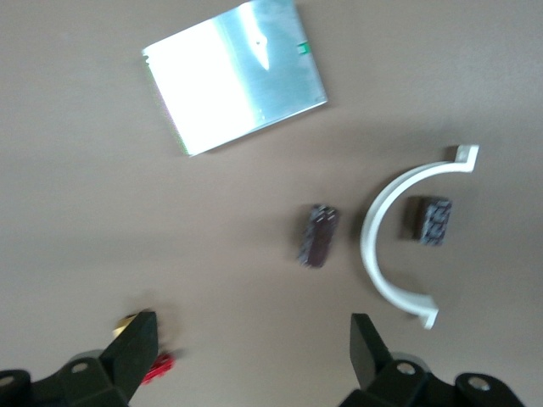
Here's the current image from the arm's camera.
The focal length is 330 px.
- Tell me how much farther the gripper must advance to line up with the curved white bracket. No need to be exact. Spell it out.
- one hundred eighty-eight millimetres
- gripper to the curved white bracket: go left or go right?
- right
